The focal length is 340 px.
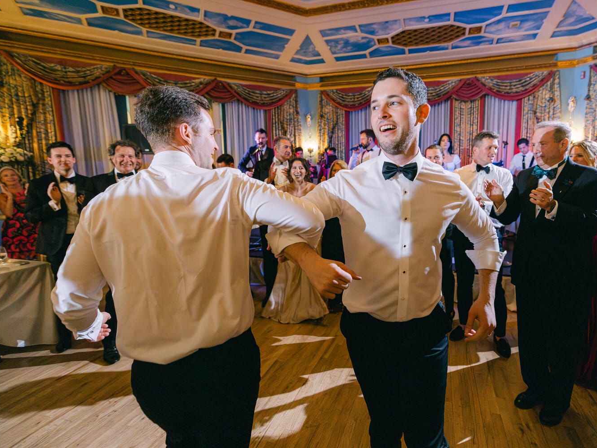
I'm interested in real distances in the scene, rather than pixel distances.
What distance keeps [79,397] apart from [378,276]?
2.38 meters

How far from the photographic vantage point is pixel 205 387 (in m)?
1.07

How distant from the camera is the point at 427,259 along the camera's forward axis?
126cm

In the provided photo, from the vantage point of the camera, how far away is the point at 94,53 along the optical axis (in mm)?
6238

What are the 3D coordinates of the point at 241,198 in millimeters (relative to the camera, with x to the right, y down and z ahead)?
(-169, -78, 1021)

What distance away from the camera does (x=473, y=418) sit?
6.68ft

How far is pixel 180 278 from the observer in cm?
104

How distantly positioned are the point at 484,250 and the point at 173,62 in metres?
7.45

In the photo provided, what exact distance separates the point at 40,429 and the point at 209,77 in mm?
7116

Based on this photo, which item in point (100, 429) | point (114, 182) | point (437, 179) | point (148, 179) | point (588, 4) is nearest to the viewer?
point (148, 179)

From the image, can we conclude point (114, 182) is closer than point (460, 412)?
No

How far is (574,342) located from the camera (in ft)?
6.35

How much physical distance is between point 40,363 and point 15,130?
4.48m

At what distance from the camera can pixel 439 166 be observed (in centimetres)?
131

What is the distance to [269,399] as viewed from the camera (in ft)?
7.52

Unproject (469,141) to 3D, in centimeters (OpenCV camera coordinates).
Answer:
(417, -201, 817)

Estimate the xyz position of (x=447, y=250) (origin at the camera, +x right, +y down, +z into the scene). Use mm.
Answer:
(1440, 258, 3231)

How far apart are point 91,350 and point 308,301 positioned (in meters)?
2.06

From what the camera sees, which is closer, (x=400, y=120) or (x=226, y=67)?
(x=400, y=120)

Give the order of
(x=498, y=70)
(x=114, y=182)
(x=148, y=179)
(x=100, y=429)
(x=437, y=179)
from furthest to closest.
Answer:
(x=498, y=70), (x=114, y=182), (x=100, y=429), (x=437, y=179), (x=148, y=179)

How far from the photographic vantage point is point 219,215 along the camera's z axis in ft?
3.35

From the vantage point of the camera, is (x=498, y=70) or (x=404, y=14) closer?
(x=404, y=14)

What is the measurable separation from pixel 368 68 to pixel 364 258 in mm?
8263
